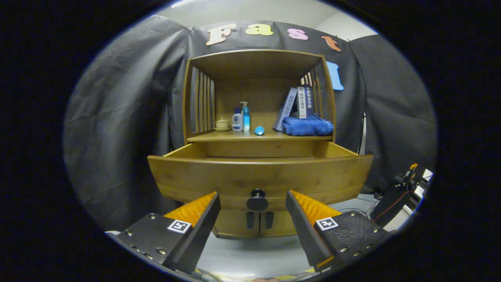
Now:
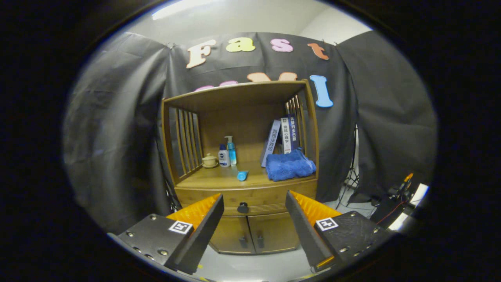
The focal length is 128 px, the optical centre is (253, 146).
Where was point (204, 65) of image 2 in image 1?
[224, 43]
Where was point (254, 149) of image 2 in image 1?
[268, 117]
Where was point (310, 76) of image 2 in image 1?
[324, 62]
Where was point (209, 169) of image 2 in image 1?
[220, 132]
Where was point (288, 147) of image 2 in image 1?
[304, 113]
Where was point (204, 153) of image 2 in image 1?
[217, 118]
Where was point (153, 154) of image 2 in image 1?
[162, 120]
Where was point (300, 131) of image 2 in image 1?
[315, 101]
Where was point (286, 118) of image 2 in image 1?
[303, 87]
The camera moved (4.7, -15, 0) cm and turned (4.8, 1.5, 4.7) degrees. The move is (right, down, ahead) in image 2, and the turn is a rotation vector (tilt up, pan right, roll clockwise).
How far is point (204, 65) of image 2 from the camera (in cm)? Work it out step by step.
Match in image 1: (224, 43)
Lens distortion: too large to triangulate
Depth by eye ≈ 71.7 cm
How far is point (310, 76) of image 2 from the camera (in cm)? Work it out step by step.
Match in image 1: (324, 62)
Lens distortion: too large to triangulate
Depth by eye ≈ 76.5 cm
